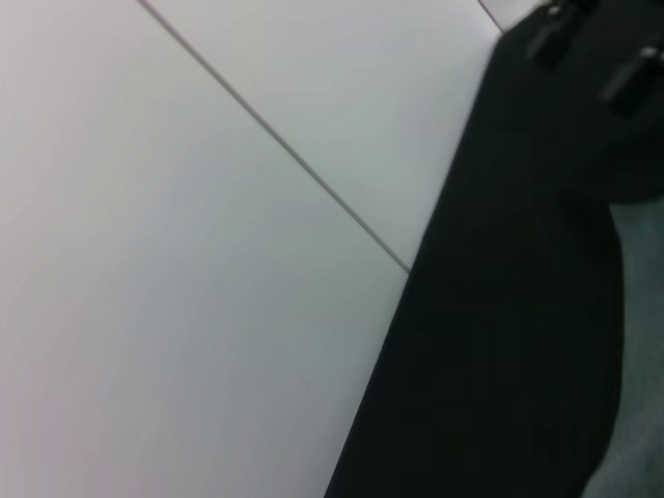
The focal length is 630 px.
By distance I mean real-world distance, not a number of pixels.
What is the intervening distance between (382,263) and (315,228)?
0.066 m

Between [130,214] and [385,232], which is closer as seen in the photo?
[130,214]

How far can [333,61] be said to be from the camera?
1.704 ft

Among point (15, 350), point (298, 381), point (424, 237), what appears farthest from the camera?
point (424, 237)

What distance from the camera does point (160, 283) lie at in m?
0.372

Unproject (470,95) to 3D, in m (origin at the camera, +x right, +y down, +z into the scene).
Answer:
(0.145, -0.156, 0.633)

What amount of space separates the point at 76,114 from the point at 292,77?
0.175 metres

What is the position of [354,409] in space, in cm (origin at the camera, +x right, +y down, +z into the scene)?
(2.0, 10.8, 43.4)

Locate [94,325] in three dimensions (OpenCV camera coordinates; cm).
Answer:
(-12.4, 3.9, 34.2)

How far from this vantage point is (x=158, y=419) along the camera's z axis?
35.0 centimetres

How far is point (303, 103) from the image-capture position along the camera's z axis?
0.485 m

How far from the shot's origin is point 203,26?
0.445 m

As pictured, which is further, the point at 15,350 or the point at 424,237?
the point at 424,237

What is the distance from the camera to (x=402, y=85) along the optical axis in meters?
0.568

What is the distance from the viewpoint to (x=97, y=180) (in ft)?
1.198

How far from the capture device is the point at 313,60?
1.656 ft

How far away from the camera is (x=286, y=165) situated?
1.500 ft

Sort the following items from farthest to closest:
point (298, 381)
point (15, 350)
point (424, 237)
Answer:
1. point (424, 237)
2. point (298, 381)
3. point (15, 350)

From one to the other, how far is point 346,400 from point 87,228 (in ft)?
0.661

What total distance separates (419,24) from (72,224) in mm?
401

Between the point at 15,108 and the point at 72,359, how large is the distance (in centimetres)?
14.0

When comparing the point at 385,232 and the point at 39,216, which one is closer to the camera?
the point at 39,216

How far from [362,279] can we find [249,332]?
0.359ft
